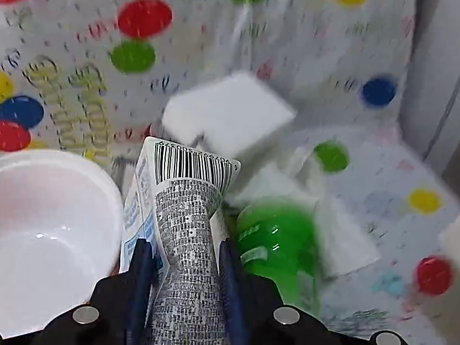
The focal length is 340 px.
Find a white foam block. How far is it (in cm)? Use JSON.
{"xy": [237, 112], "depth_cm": 27.9}
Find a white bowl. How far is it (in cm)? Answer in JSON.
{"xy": [16, 247], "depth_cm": 24.6}
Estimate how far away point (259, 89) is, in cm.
30.6
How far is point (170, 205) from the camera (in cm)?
13.0
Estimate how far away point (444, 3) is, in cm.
41.3
